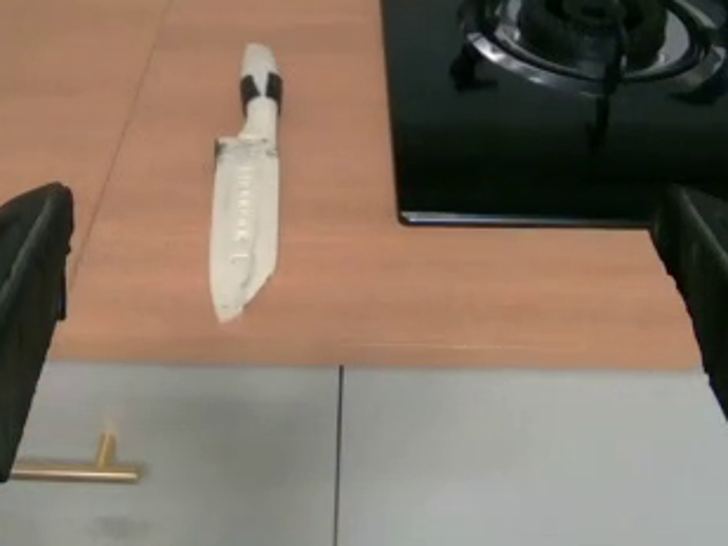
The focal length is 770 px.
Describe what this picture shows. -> A pale knife with dark bands on its handle lies on a wood-toned kitchen counter beside a black gas hob, above light grey cabinet fronts, with dark gripper fingers at both sides.
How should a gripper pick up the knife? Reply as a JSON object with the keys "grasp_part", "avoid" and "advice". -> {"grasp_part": "handle", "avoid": "blade", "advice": "Close the fingers across the narrow handle, lift gently and keep the blade pointed away from people."}
Along the viewing direction, how far away is the black gas hob seen at <691, 71> in millimetres? -> roughly 605 mm
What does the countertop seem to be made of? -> Wood or a wood-look laminate
From where this photo was taken, how far away is the cream-coloured knife seen at <243, 205> in millimetres? -> roughly 465 mm
